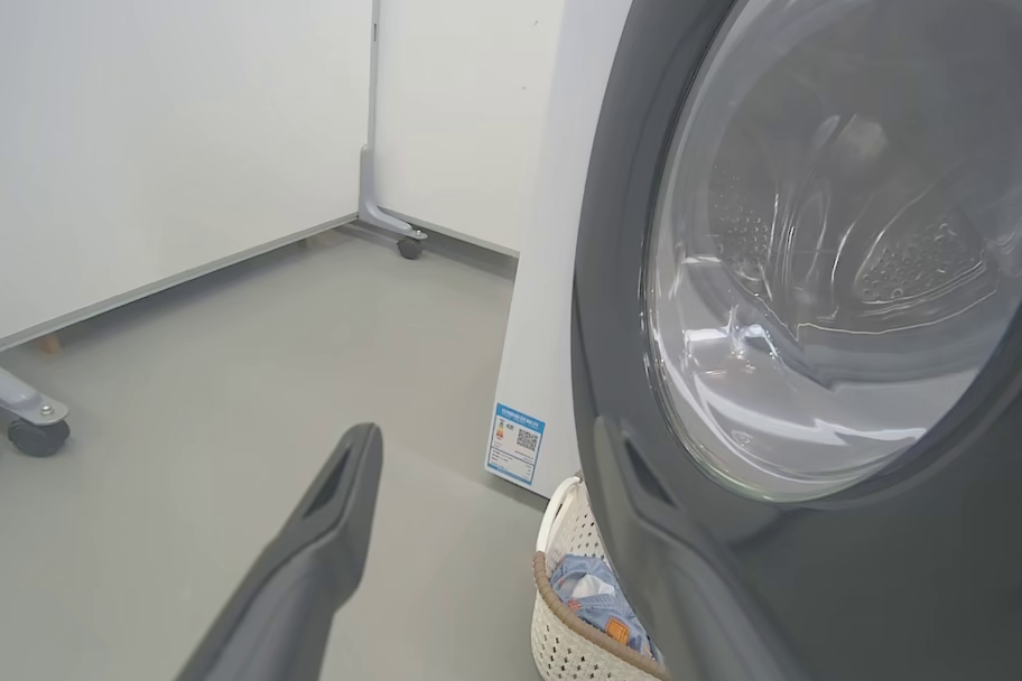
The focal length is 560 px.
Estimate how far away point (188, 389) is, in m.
0.80
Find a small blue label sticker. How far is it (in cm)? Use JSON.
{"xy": [518, 428], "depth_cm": 66.5}
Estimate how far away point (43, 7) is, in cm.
63.5
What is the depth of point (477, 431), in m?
0.81
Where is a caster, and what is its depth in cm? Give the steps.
Pixel: (35, 439)
Edges: (8, 436), (66, 439)
Apparent size = √((66 - 8)² + (439 - 436)²) = 58 px
Physical size ≈ 6.5 cm
Distance = focal length · physical size / apparent size = 560 · 6.5 / 58 = 62.8 cm
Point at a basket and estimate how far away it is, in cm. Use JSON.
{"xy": [593, 669], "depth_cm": 43.5}
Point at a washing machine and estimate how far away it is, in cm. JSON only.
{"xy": [857, 140], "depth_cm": 43.7}
